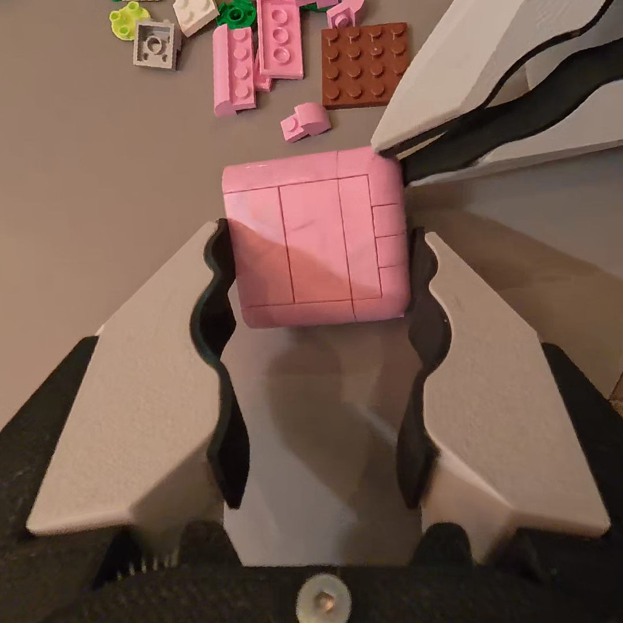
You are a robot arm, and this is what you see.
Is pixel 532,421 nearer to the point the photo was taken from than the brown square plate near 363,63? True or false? true
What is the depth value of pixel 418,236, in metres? 0.129m
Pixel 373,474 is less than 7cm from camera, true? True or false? false
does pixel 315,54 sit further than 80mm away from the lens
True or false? true
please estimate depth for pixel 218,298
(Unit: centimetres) 10.7cm
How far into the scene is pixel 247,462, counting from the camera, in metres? 0.139m
